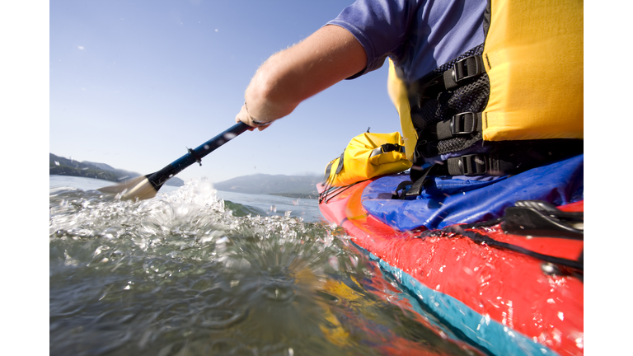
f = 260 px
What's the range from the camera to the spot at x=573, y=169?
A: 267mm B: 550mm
B
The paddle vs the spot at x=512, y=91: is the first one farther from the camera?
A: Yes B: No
A
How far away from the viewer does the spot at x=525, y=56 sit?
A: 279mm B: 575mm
B
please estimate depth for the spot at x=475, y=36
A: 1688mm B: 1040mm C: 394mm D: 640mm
D
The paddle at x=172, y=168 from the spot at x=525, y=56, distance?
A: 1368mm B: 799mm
A
